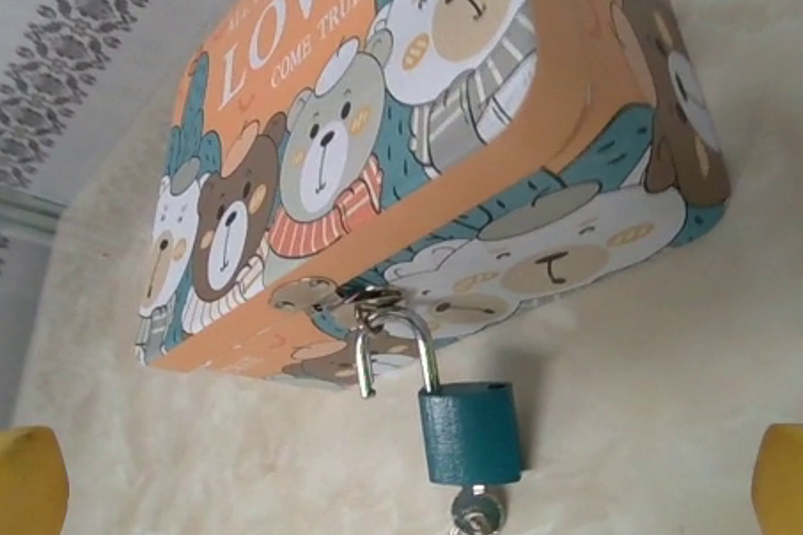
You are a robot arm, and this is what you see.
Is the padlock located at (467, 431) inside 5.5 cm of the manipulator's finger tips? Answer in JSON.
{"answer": false}

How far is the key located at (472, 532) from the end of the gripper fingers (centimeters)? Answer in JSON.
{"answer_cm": 10.8}

